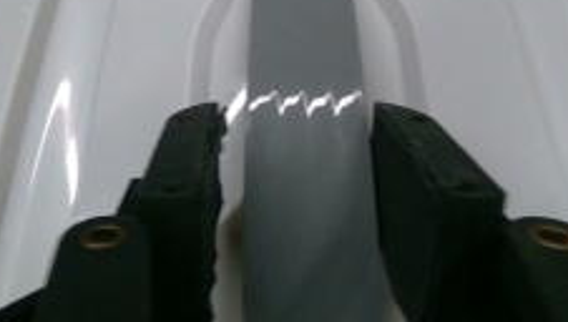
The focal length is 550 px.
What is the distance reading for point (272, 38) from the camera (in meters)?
0.123

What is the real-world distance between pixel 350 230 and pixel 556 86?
0.230 feet

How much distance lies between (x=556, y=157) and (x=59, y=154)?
0.401ft

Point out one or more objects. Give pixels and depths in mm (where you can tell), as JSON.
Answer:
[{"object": "grey handle strip", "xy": [297, 36]}, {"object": "white lid", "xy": [96, 74], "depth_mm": 158}]

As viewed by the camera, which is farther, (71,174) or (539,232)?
(71,174)

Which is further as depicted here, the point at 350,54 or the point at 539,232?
the point at 350,54

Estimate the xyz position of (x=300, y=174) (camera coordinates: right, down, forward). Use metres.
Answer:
(0.003, 0.002, 0.101)

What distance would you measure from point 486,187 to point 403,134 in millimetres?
19

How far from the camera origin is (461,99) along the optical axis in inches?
5.48

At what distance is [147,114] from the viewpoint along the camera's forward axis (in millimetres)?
148

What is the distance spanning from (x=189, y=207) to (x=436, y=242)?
3.4 centimetres

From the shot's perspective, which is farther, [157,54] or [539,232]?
[157,54]

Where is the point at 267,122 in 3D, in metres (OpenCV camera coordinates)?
(-0.003, -0.008, 0.108)

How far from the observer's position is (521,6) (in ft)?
0.483

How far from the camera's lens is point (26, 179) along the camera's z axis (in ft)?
0.454

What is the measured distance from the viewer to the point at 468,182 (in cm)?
7.6

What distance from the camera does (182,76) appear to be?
15.3cm

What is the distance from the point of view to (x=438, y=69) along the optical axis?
14.5cm
